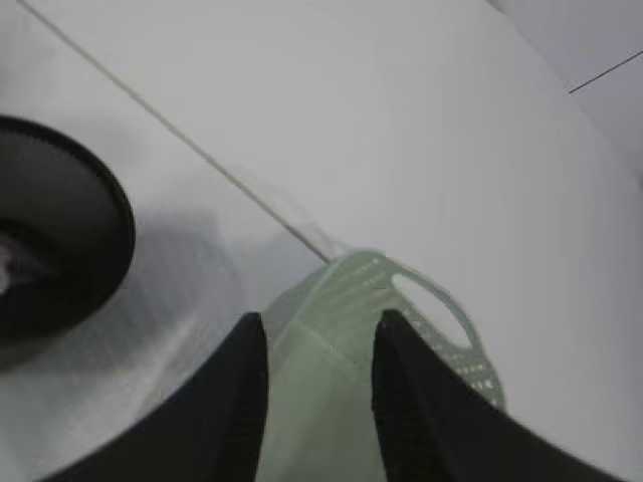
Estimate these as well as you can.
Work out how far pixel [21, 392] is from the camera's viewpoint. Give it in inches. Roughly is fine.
That's 9 inches.

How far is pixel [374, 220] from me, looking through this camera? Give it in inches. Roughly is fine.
I'd say 16 inches.

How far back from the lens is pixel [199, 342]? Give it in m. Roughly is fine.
I'd estimate 0.28 metres.

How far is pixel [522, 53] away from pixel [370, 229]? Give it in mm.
Looks like 445 millimetres.

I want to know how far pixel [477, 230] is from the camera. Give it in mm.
I'd estimate 486 millimetres.

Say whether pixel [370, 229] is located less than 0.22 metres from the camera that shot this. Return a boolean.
False

